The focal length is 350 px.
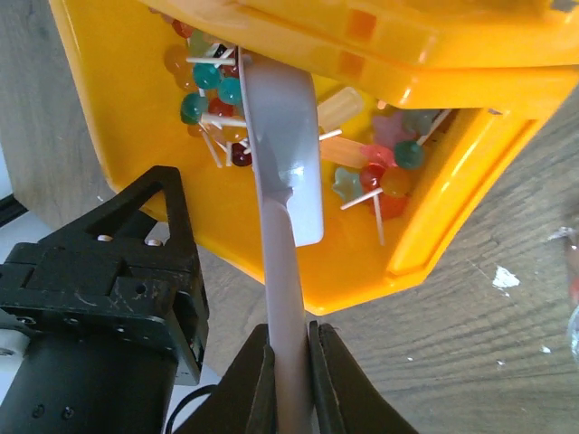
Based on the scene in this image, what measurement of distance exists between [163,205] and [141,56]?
0.250 feet

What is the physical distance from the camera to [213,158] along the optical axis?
0.22 metres

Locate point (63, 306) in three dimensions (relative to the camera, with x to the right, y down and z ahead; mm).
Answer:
(-69, 27, 107)

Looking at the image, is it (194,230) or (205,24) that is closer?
(205,24)

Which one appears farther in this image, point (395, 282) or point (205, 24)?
point (395, 282)

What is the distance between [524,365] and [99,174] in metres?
0.41

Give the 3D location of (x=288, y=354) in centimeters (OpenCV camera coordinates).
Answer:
(0.0, 3.0, 7.6)

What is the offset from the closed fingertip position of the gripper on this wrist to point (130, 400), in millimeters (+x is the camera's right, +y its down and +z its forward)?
(-56, 29, 26)

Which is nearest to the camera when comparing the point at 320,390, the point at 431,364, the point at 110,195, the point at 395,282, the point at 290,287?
the point at 320,390

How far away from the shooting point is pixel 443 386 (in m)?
0.29

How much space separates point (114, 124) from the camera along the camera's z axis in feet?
0.59

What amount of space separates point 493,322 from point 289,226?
188 millimetres

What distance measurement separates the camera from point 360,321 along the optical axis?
29.1 centimetres

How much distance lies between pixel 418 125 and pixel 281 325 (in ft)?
0.38

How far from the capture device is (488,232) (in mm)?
187

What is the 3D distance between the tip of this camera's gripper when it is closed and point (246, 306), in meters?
0.29

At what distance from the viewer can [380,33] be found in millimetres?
80

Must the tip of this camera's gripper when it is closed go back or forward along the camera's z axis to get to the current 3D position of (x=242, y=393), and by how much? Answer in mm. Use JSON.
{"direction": "back", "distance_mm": 36}

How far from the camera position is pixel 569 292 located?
0.18 metres

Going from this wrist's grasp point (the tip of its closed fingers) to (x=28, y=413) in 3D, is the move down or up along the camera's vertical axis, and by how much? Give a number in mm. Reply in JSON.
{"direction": "down", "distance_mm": 27}

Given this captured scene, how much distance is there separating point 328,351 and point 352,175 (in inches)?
5.17

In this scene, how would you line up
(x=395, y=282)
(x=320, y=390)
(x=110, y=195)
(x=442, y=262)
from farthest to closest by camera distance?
(x=110, y=195)
(x=442, y=262)
(x=395, y=282)
(x=320, y=390)

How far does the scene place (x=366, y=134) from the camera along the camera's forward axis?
181mm

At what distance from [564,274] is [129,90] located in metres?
0.24

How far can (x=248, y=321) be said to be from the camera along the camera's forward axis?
39.8 centimetres

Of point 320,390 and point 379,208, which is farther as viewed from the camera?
point 379,208

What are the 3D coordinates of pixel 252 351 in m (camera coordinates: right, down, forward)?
(-0.007, 0.028, 0.075)
